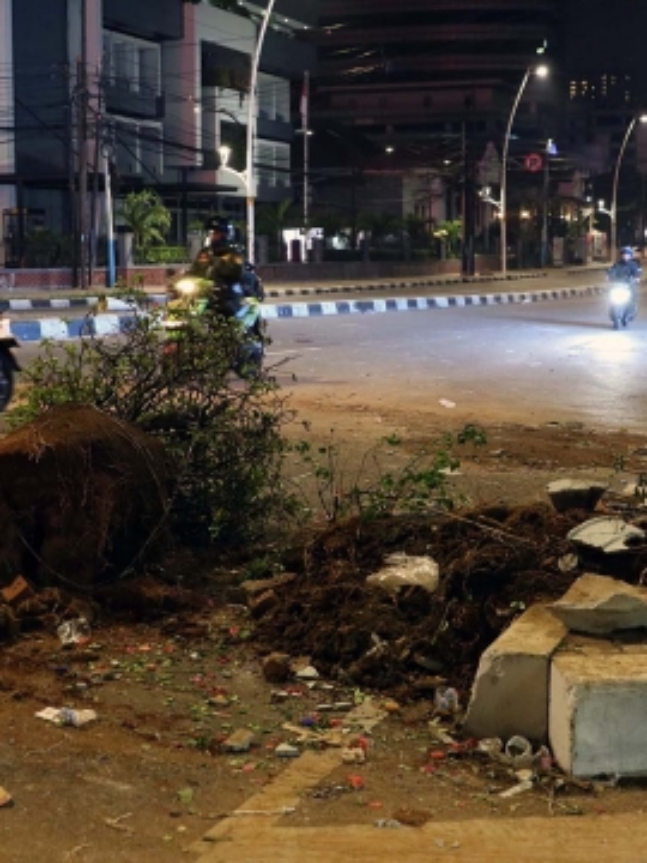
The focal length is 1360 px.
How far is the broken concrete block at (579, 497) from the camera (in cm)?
644.5
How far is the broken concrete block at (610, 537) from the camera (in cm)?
559.8
